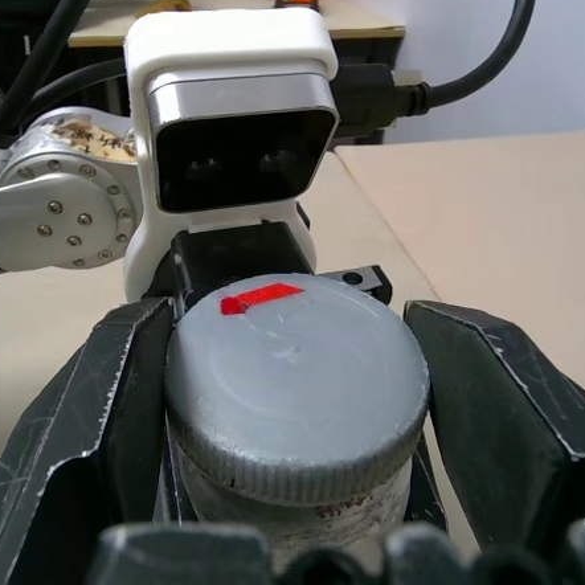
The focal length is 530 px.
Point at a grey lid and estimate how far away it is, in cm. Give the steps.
Location: (298, 396)
Opposite edges: (167, 390), (428, 390)
Size in the image = 428 − 167 = 261 px
Actual size ≈ 4.4 cm
Depth = focal length × actual size / size in the image = 530 × 4.4 / 261 = 8.9 cm
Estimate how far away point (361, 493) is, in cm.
7.7
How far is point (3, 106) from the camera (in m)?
0.14
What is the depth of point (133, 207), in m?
0.21
